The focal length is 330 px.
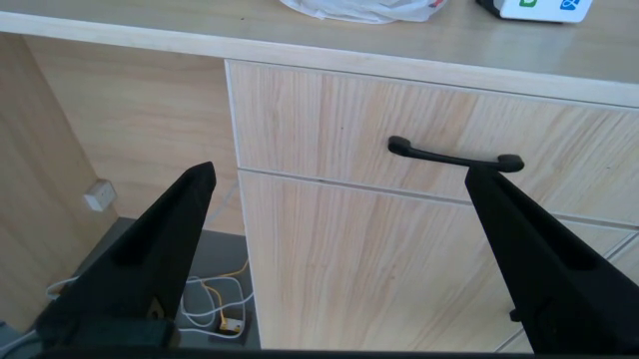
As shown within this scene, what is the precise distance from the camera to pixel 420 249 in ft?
1.422

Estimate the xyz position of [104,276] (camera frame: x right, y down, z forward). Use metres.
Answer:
(-0.049, 0.021, 0.077)

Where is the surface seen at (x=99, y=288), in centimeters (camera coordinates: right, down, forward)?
(-4.8, 2.3, 7.4)

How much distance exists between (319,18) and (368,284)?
1.231 feet

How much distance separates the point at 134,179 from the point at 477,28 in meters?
1.230

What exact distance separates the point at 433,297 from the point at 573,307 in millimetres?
472

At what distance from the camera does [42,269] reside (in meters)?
1.071

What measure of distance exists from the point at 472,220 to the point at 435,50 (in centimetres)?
20.2

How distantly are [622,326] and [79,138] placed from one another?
54.08 inches

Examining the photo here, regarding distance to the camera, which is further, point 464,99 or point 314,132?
point 314,132

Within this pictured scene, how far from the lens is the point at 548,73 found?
0.262 meters

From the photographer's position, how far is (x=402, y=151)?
313 mm

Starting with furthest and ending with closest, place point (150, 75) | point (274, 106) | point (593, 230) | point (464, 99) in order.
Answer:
point (150, 75) → point (593, 230) → point (274, 106) → point (464, 99)

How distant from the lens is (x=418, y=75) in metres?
0.273

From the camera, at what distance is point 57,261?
44.18 inches

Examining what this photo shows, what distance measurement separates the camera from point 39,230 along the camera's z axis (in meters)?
1.039

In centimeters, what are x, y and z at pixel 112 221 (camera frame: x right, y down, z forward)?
(-82.6, 14.7, 133.5)

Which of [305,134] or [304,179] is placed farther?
[304,179]

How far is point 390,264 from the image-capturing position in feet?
1.532

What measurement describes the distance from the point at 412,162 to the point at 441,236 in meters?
0.126

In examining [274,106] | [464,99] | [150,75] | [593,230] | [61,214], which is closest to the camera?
[464,99]

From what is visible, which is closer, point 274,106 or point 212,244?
point 274,106

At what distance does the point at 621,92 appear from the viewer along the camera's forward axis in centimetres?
26.0
